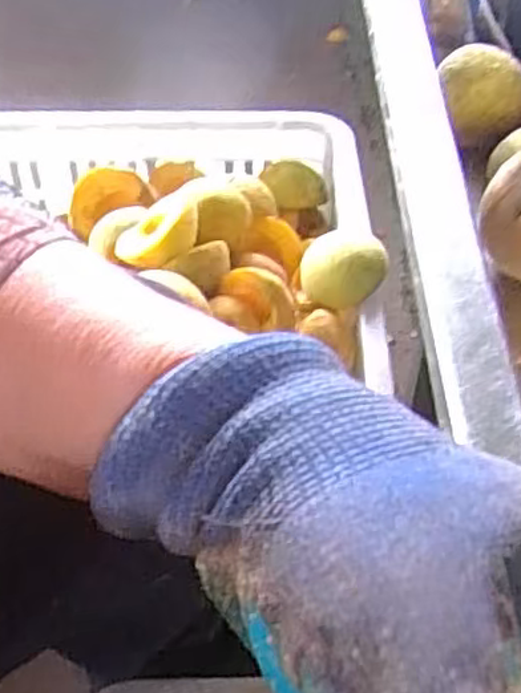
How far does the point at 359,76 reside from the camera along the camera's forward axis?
1.387 meters

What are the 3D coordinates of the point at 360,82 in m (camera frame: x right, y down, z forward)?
(0.167, -0.434, 1.387)

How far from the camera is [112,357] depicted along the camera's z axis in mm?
165

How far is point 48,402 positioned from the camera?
0.174 metres

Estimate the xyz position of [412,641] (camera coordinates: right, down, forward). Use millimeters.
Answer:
(19, 37, 101)

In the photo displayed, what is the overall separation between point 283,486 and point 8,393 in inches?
2.85

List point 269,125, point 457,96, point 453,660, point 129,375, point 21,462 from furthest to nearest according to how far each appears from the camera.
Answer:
point 269,125 → point 457,96 → point 21,462 → point 129,375 → point 453,660

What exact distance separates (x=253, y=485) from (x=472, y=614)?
0.157ft

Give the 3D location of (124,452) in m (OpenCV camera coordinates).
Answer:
(-0.026, 0.020, 0.158)

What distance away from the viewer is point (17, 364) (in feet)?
0.576

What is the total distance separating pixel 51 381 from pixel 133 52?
170.6 centimetres

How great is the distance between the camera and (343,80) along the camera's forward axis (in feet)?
4.701

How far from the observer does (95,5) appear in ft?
5.486

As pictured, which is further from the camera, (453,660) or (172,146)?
(172,146)

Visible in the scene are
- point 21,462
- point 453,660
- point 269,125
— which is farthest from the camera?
point 269,125

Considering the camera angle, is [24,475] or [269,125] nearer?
[24,475]

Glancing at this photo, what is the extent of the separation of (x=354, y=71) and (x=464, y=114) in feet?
3.223

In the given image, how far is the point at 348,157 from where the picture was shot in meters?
0.740

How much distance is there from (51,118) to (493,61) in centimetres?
41.7

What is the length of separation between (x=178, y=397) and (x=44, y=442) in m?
0.042

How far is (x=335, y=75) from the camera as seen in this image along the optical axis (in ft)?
4.731

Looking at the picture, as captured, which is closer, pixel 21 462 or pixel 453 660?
pixel 453 660

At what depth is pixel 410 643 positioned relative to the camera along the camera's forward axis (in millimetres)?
101
